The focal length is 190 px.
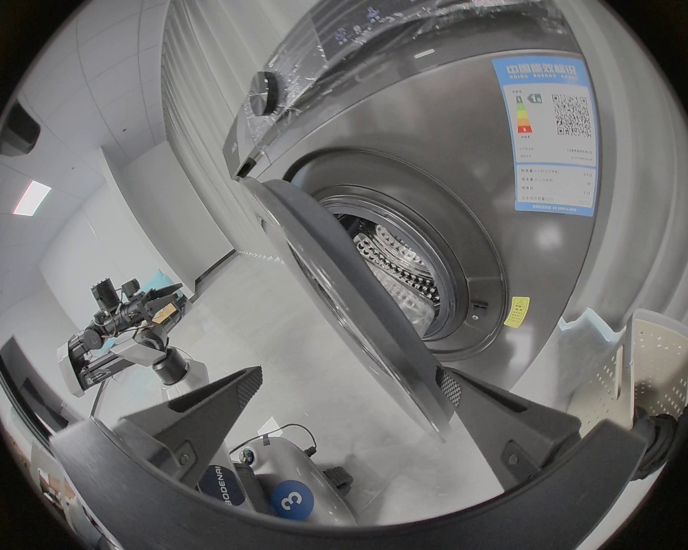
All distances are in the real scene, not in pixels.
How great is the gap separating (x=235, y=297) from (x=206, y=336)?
528 millimetres

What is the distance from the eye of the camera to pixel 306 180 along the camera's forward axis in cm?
25.3

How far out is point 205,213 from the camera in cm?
277.7

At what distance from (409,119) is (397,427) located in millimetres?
716

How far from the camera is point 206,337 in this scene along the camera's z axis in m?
1.414

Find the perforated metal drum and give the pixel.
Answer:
(402, 265)

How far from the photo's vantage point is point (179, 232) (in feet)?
8.373

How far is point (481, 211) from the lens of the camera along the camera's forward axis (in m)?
0.133

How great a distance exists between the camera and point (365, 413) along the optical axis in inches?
21.83

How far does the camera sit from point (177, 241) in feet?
8.405

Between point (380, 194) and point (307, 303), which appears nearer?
point (380, 194)

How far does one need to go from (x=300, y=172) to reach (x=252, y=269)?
2.341 meters

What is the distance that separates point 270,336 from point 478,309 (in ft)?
3.721

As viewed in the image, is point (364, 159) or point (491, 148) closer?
point (491, 148)

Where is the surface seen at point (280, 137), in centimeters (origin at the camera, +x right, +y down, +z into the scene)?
(-8.8, -18.8, 21.1)

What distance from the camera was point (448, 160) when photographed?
12.3cm

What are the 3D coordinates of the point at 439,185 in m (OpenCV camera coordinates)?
(0.084, -0.079, 0.144)

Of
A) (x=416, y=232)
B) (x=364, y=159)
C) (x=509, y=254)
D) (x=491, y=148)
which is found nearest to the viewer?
(x=491, y=148)
